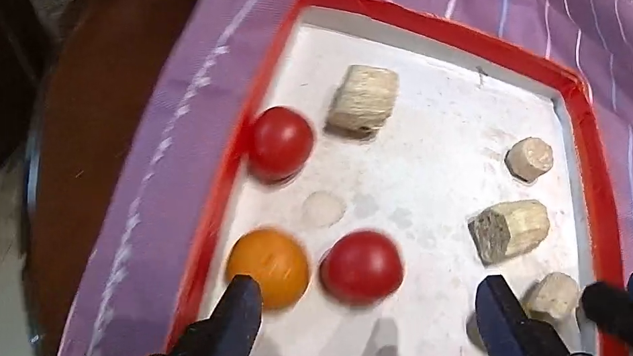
Q: A person faces the camera. To push the red round tomato at pixel (362, 267) toward the orange round fruit at pixel (267, 268), which way should they slide it, their right or left?
A: right
Q: Counting items across the picture from one side, which side, left or right, should you count from for the red round tomato at pixel (362, 267) to be counted before the orange round fruit at pixel (267, 268)?
A: right
